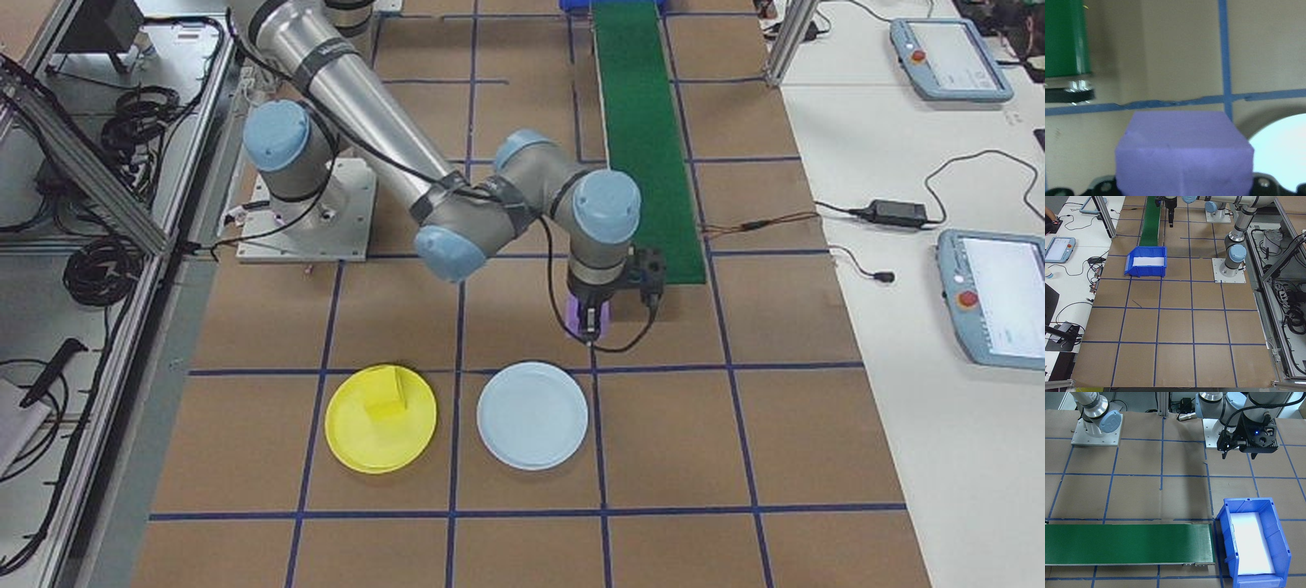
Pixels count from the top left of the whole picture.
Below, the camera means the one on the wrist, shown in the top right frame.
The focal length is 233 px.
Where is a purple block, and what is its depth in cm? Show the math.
Pixel: (1183, 158)
Opposite edges: (1115, 153), (1253, 153)
Size in the image = 1253 − 1115 = 138 px
Actual size ≈ 6.5 cm
Depth = focal length × actual size ÷ size in the image = 233 × 6.5 ÷ 138 = 11.0 cm
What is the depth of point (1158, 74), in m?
0.31
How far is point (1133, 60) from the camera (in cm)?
30.5
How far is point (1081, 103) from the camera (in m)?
0.32
